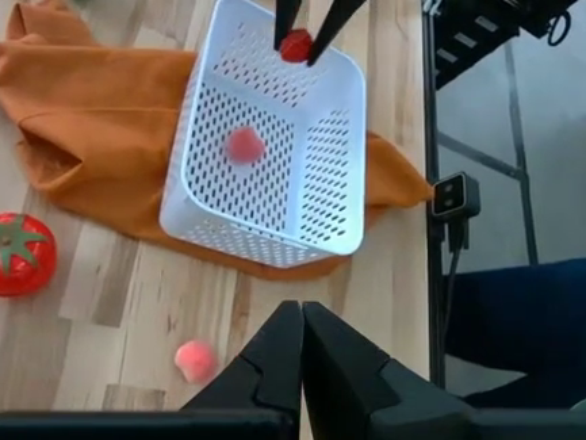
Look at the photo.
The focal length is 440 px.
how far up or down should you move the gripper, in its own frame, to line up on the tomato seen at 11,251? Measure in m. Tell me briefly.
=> The gripper should go 0.038m down.
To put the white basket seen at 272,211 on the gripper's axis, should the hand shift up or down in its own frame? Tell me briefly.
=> It's down.
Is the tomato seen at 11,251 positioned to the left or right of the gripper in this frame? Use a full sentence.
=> For alignment with the tomato seen at 11,251, the direction of travel is left.
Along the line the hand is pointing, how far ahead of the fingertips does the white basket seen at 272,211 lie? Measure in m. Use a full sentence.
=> Ignoring sideways offset, the white basket seen at 272,211 is ahead of the fingertips along the tool axis by 0.302m.
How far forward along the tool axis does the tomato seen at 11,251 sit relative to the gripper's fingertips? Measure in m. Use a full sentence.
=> To be level with the tomato seen at 11,251, the gripper must still advance 0.154m.
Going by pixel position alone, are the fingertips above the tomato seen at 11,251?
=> No.
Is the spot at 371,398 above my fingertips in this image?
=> No.
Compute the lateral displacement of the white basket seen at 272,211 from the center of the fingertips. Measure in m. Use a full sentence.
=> To be in line with the white basket seen at 272,211, the fingertips should slide 0.007m to the left.
